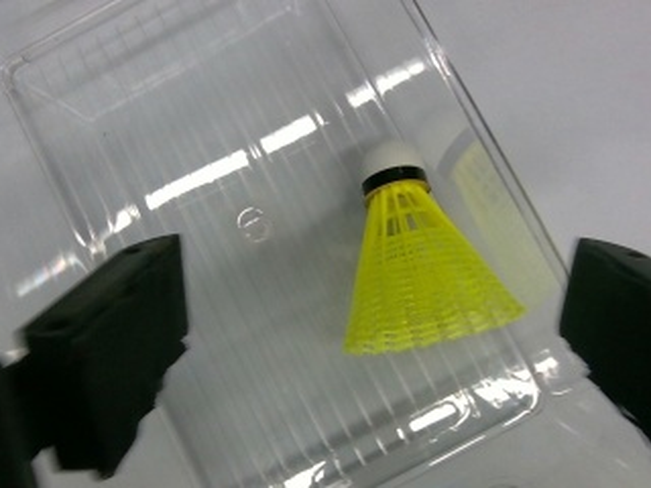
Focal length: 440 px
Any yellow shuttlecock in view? Yes.
